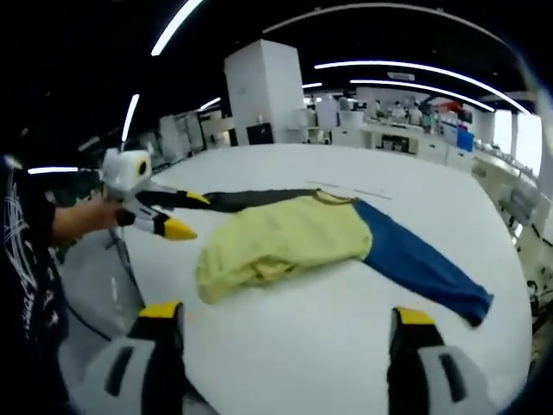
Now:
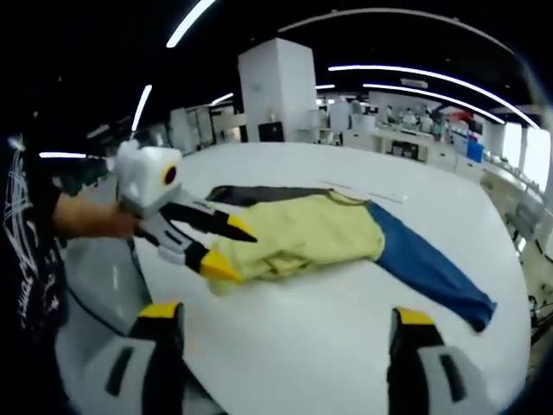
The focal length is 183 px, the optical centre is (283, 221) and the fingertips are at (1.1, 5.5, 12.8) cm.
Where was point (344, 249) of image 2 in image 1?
[331, 250]
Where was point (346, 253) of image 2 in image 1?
[333, 254]
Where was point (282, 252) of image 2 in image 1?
[268, 256]
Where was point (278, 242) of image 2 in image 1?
[263, 246]
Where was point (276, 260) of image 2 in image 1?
[261, 265]
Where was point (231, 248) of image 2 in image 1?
[218, 255]
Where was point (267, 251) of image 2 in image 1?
[253, 256]
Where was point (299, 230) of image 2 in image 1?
[285, 233]
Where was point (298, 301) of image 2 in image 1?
[286, 305]
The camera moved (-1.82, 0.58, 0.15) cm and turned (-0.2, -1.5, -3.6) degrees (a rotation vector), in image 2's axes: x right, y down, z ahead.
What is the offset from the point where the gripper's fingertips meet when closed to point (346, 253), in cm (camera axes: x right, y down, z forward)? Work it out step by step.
Same point in image 1: (333, 254)
Lens distortion: too large to triangulate
Depth by eye ~ 28.3 cm
Right of the camera ~ 10.3 cm
Down from the camera ~ 5.2 cm
From the fingertips = (right, down, depth) - fingertips = (10.3, 5.2, 28.3) - (1.1, 5.5, 12.8) = (9.2, -0.3, 15.5) cm
Would closing now pinch that exact spot? no
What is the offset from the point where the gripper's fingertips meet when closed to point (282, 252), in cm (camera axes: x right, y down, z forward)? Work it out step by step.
Same point in image 1: (268, 256)
Lens distortion: too large to triangulate
Depth by eye ~ 27.5 cm
Right of the camera = (x - centre x) * depth / focal length = (282 - 283) * 27.5 / 183 = -0.2 cm
Down from the camera = (y - centre y) * depth / focal length = (252 - 221) * 27.5 / 183 = 4.7 cm
From the fingertips = (right, down, depth) - fingertips = (-0.2, 4.7, 27.5) - (1.1, 5.5, 12.8) = (-1.3, -0.8, 14.7) cm
Would closing now pinch that exact spot? no
